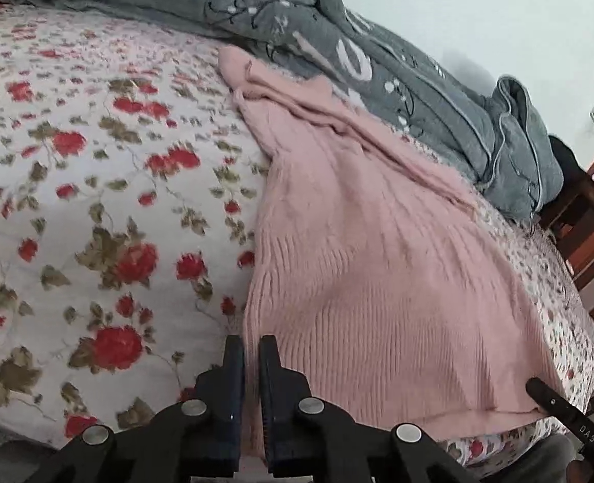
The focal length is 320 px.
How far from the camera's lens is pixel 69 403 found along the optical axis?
89 millimetres

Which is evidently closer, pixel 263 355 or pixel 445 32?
pixel 263 355

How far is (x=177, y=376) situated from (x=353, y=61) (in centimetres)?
60.1

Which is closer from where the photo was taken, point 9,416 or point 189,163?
point 9,416

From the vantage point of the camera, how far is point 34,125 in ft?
0.42

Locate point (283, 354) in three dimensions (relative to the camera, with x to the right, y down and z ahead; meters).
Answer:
(-0.005, 0.048, 0.129)

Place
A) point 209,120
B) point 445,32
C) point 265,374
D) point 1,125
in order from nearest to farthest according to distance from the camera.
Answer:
point 265,374
point 1,125
point 209,120
point 445,32

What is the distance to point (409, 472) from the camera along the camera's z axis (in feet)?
0.17

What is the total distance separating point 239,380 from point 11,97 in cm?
22.4

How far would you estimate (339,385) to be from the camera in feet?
0.44

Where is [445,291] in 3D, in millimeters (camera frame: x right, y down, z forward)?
(108, 34, 208)

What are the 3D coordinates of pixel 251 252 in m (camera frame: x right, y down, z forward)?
(-0.023, 0.006, 0.158)

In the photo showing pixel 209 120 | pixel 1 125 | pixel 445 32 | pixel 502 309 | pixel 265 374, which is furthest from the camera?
pixel 445 32

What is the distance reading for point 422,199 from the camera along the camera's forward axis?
1.013 feet

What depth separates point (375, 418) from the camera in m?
0.13

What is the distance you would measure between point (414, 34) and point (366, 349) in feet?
3.30

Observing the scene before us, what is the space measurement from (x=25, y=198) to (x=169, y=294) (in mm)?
87

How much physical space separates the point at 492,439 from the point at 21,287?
31.9 cm

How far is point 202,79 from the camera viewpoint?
29.0cm

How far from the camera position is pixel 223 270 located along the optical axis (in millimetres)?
147

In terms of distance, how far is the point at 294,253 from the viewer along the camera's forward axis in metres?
0.16

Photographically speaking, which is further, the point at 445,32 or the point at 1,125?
the point at 445,32

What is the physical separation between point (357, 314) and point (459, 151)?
2.318 ft
